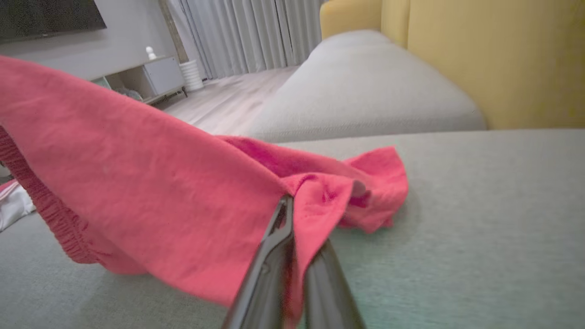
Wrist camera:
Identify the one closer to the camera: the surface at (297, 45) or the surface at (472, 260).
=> surface at (472, 260)
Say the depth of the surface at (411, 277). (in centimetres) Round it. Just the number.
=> 15
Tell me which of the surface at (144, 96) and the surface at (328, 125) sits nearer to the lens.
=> surface at (328, 125)
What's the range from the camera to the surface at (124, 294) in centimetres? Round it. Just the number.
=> 19
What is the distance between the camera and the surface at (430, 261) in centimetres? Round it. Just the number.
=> 16
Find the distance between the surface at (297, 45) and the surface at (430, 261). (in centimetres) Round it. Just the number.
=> 376
